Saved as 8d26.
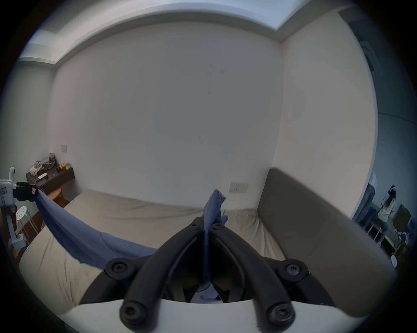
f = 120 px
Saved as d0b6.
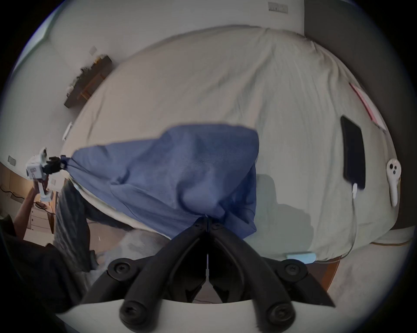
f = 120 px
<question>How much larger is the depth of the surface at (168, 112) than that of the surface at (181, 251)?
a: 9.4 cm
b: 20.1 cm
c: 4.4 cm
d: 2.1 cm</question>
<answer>b</answer>
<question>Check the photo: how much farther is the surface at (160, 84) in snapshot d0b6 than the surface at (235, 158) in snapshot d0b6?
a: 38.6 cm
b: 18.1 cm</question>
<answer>b</answer>
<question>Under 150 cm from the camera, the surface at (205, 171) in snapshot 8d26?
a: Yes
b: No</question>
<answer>a</answer>
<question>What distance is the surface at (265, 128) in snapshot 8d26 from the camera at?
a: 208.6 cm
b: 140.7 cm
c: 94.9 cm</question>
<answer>c</answer>
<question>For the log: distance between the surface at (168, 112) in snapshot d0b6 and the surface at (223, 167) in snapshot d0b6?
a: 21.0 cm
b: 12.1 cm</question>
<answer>a</answer>
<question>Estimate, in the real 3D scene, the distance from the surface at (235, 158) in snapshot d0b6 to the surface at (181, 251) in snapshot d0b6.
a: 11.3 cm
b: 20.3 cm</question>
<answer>a</answer>
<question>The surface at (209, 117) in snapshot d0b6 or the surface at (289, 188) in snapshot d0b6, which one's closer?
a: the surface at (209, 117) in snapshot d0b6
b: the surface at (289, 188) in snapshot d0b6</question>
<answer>b</answer>
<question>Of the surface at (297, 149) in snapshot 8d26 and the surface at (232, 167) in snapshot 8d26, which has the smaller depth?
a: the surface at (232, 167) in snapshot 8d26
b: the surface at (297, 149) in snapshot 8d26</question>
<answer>b</answer>
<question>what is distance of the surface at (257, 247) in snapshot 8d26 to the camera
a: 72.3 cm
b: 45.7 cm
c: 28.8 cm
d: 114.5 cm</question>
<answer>a</answer>
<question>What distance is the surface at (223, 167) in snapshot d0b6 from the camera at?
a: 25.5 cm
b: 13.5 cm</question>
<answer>b</answer>
